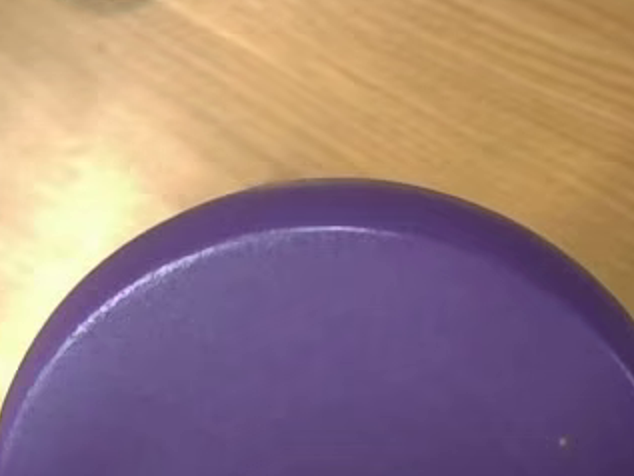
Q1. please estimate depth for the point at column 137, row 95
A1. 30.8 cm

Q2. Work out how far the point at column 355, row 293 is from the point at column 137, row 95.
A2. 25.4 cm

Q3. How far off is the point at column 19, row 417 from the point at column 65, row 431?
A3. 0.5 cm

